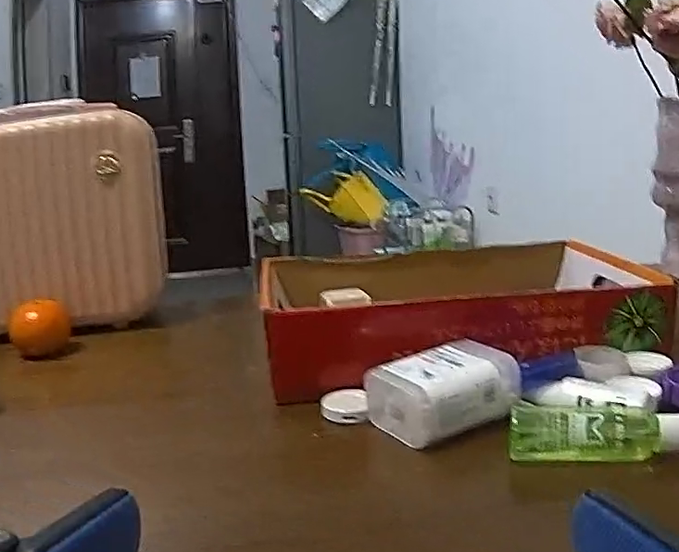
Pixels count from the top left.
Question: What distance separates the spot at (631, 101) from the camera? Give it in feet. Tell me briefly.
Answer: 4.4 feet.

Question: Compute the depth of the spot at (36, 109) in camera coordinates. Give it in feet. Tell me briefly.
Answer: 2.4 feet from the camera.

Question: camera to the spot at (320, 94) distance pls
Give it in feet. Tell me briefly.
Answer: The spot at (320, 94) sits about 10.7 feet away.

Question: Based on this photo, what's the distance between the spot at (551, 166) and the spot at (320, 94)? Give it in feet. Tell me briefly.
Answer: It's about 5.7 feet.

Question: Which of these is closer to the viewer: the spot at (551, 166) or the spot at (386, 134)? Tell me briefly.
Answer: I'd say the spot at (551, 166).

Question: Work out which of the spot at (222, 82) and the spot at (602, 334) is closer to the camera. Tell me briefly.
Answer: The spot at (602, 334), by the look of it.

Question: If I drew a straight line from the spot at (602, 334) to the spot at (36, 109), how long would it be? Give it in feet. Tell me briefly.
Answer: ~2.1 feet

